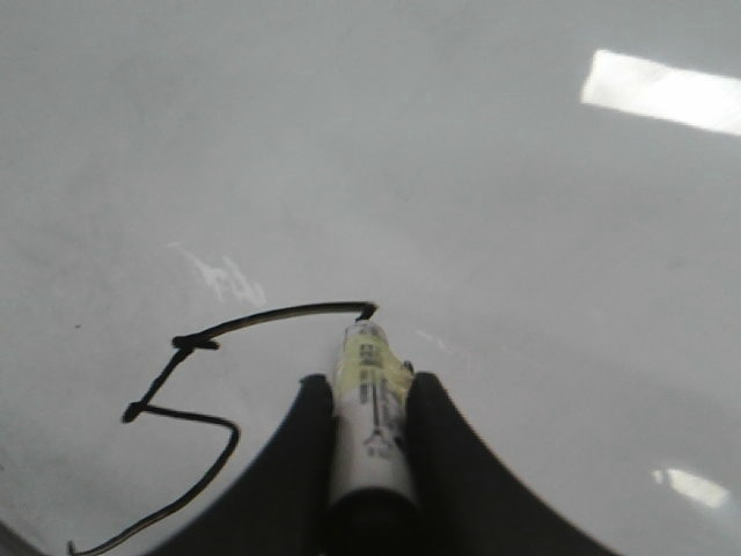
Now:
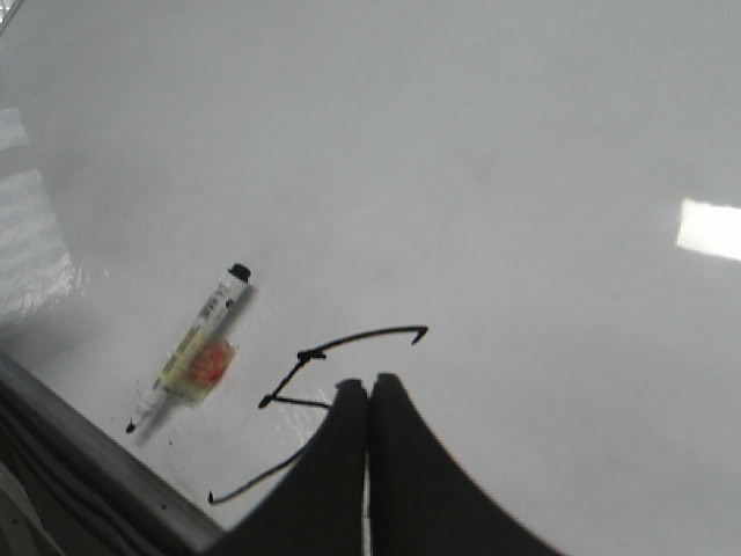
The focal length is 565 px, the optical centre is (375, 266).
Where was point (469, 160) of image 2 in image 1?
[425, 23]
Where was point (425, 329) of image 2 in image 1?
[371, 306]
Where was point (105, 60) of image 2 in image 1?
out of view
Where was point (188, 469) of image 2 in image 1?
[30, 508]
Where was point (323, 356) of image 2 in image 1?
[214, 344]
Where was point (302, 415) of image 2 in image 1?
[191, 432]
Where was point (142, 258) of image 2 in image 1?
out of view
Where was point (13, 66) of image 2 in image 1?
out of view
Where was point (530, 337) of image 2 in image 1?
[536, 321]
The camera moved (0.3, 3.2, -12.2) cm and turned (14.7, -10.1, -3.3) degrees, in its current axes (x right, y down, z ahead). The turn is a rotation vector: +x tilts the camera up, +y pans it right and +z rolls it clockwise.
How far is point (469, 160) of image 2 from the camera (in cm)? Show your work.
Match in image 1: (425, 23)
Lens distortion: small
With the camera's turn undone = (425, 23) rotated by (-14.7, 10.1, 3.3) degrees = (531, 182)
Shift in x = 531 − 469 = 62 px
Pixels from centre = 531 − 375 = 156 px
Depth = (focal length × move right − pixels from centre × move ahead) ÷ shift = (565 × 0.3 − 156 × (-12.2)) ÷ 62 = (169.5 − (-1903.2)) ÷ 62 = 2072.7 ÷ 62 = 33.4 cm
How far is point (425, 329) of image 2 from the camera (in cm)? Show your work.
Match in image 1: (371, 306)
Lens distortion: small
With the camera's turn undone = (371, 306) rotated by (-14.7, 10.1, 3.3) degrees = (468, 463)
Shift in y = 463 − 329 = 134 px
Pixels from centre = 463 − 266 = 197 px
Depth = (focal length × move down − pixels from centre × move ahead) ÷ shift = (565 × 3.2 − 197 × (-12.2)) ÷ 134 = (1808 − (-2403.4)) ÷ 134 = 4211.4 ÷ 134 = 31.4 cm
